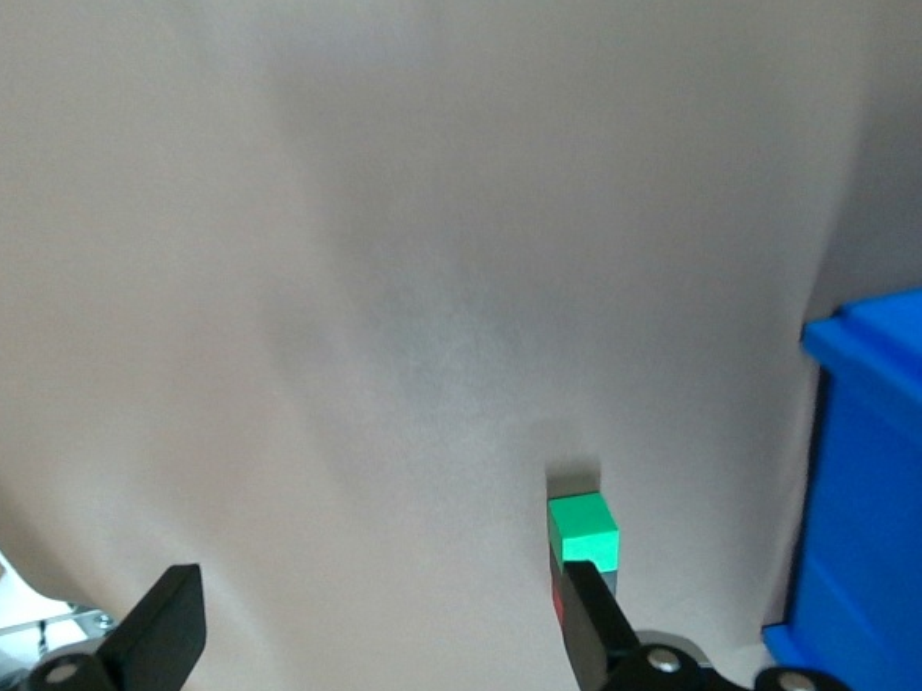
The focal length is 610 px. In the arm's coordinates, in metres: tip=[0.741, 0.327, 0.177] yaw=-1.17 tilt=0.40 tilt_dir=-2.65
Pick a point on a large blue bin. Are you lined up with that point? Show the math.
Large blue bin: pixel (853, 619)
Where the gripper would land: (385, 297)
Gap right in the picture ≈ 0.286 m
Gap up in the picture ≈ -0.204 m
Picture right, in the arm's axes = (cos(yaw), sin(yaw)) = (cos(-1.17), sin(-1.17)) = (0.390, -0.921)
Picture up, in the arm's axes = (-sin(yaw), cos(yaw)) = (0.921, 0.390)
Move = gap right × picture right + gap up × picture up = 0.286 × (0.390, -0.921) + (-0.204) × (0.921, 0.390) = (-0.076, -0.343) m
New position = tip + move = (0.741, 0.327) + (-0.076, -0.343) = (0.665, -0.016) m
Length of the move = √((-0.076)² + (-0.343)²) = 0.351 m
Lined up (within 0.02 m)? 0.351 ≥ 0.02, so no
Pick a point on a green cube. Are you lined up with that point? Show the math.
Green cube: pixel (581, 522)
Where the gripper would land: (385, 297)
Gap right in the picture ≈ 0.114 m
Gap up in the picture ≈ -0.142 m
Picture right, in the arm's axes = (cos(yaw), sin(yaw)) = (cos(-1.17), sin(-1.17)) = (0.390, -0.921)
Picture up, in the arm's axes = (-sin(yaw), cos(yaw)) = (0.921, 0.390)
Move = gap right × picture right + gap up × picture up = 0.114 × (0.390, -0.921) + (-0.142) × (0.921, 0.390) = (-0.086, -0.160) m
New position = tip + move = (0.741, 0.327) + (-0.086, -0.160) = (0.655, 0.167) m
Length of the move = √((-0.086)² + (-0.160)²) = 0.182 m
Lined up (within 0.02 m)? 0.182 ≥ 0.02, so no
